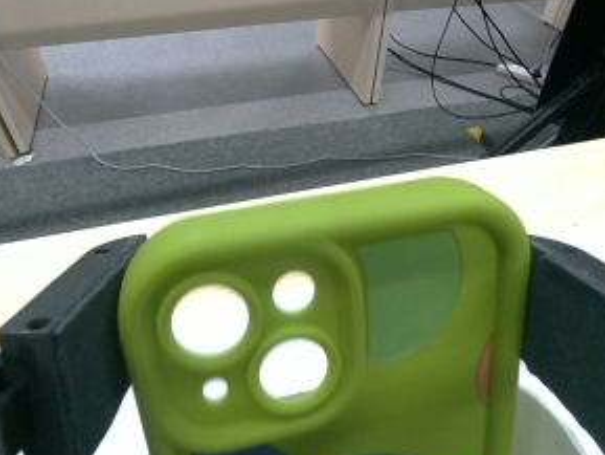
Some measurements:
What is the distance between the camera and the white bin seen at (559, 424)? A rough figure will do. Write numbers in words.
Eighty-eight millimetres

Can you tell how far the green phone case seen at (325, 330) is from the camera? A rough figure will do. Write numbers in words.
Seventy-four millimetres

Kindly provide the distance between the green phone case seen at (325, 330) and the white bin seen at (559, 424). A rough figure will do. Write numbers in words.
Fifty-three millimetres

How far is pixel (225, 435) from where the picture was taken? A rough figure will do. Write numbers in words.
Seventy-five millimetres

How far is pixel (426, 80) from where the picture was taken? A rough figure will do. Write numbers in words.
One thousand eight hundred thirty millimetres

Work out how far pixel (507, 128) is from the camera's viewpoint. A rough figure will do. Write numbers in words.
One thousand five hundred ninety-four millimetres

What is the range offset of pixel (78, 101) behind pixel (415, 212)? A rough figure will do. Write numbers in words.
One thousand six hundred twenty-five millimetres

